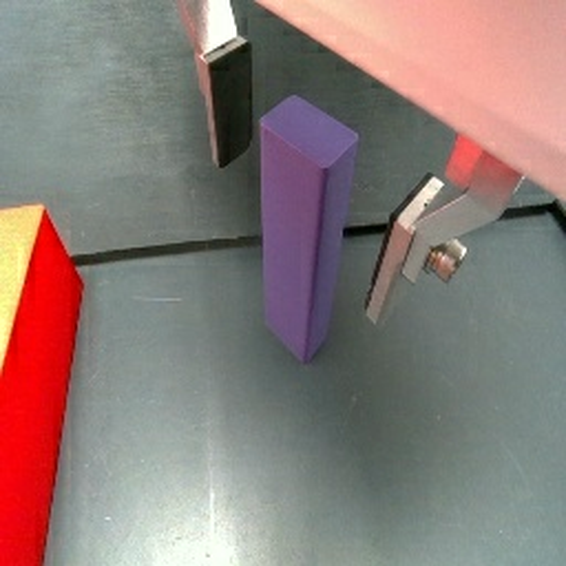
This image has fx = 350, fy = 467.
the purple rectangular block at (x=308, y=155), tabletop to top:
10.0 cm
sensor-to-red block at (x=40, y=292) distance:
16.9 cm
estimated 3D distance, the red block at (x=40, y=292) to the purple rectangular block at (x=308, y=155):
14.2 cm
